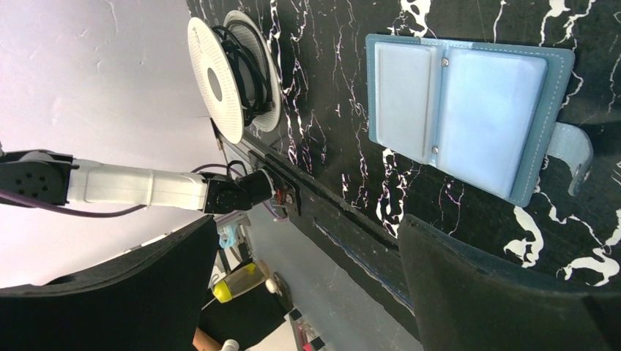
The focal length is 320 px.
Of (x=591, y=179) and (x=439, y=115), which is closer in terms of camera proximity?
(x=591, y=179)

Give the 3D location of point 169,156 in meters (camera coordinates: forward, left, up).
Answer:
(0.821, 0.367, 0.057)

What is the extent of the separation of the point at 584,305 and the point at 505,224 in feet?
0.742

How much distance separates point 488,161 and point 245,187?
44.9 cm

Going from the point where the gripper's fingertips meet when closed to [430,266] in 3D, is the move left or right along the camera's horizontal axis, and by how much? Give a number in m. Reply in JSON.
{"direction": "right", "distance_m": 0.043}

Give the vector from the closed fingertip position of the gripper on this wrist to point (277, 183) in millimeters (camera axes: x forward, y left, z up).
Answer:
(475, 65, 9)

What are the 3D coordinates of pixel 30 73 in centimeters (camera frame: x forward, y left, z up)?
(59.5, 53.1, 20.0)

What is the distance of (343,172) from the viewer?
41.4cm

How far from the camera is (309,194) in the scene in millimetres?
533

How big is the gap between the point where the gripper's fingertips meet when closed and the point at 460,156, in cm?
15.4

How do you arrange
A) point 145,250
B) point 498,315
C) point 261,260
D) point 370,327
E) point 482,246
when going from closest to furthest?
point 498,315
point 145,250
point 482,246
point 370,327
point 261,260

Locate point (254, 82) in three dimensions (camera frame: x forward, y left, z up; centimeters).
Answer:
(49.5, 8.8, 15.1)

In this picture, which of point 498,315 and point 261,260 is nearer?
point 498,315

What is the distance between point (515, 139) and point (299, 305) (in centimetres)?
78.9

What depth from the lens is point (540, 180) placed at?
0.686ft

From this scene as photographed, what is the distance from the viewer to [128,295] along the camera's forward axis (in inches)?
2.95

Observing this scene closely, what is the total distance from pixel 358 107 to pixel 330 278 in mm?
368

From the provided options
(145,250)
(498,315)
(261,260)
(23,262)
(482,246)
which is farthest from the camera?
(261,260)

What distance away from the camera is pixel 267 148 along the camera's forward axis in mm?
609

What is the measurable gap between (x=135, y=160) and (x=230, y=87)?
1.516 feet

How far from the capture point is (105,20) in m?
0.623

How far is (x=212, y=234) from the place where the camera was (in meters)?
0.136

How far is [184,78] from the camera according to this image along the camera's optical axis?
0.756 m

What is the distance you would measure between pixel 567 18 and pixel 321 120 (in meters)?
0.270

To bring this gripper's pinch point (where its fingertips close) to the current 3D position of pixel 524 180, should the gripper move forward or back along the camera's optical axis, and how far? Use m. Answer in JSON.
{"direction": "forward", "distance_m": 0.061}

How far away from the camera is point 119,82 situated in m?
0.683

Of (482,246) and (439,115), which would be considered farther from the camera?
(482,246)
